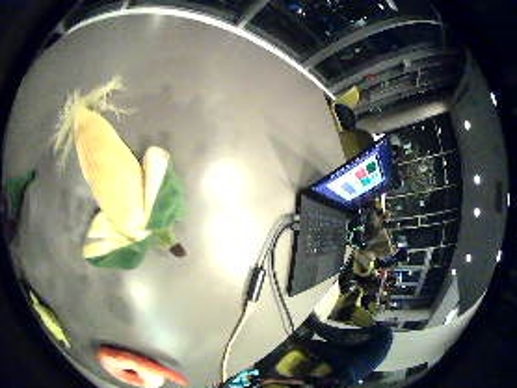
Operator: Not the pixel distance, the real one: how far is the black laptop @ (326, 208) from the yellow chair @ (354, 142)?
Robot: 78.8 centimeters
